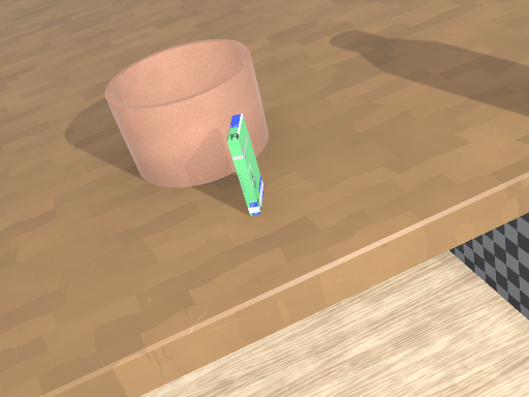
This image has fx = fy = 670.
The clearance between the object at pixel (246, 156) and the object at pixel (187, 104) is 2.9cm.
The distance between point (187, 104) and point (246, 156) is 6.0cm.
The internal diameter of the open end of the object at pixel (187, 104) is 9.9cm.
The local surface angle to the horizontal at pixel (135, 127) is 88 deg.
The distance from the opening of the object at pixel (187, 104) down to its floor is 5.9cm.
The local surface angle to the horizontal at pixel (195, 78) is 88 deg.
